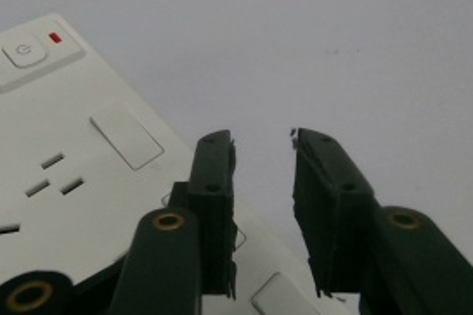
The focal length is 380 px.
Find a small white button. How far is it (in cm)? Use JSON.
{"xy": [25, 51], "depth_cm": 15.3}
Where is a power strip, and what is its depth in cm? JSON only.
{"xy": [30, 156], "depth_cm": 13.1}
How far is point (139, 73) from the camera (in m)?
0.193
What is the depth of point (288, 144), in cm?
18.2
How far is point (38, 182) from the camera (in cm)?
12.7
